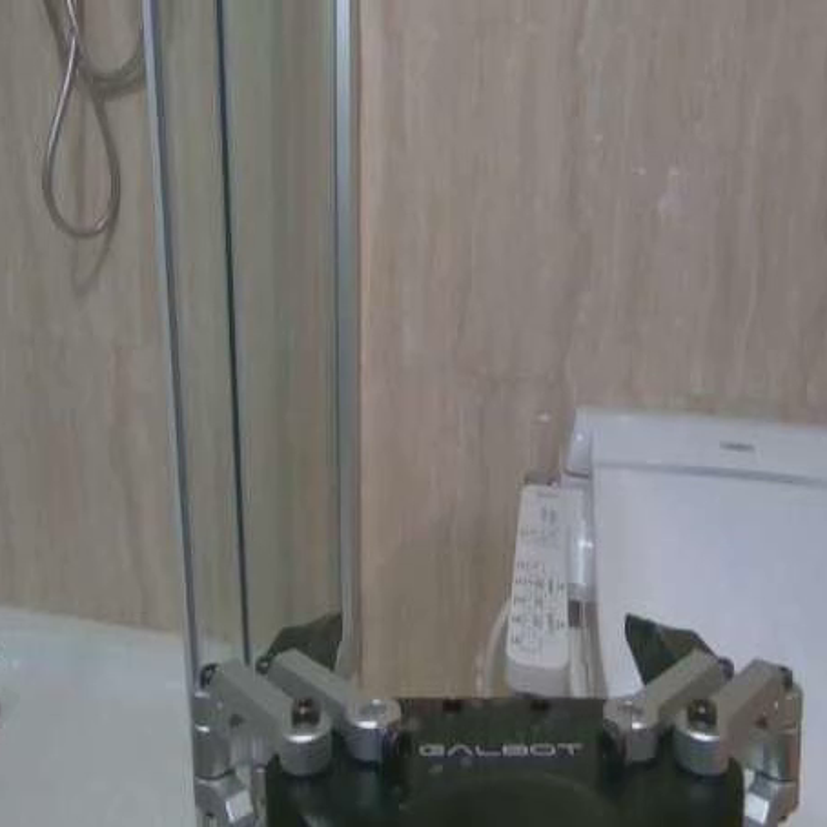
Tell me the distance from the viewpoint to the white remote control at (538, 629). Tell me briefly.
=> Roughly 64.0 cm.
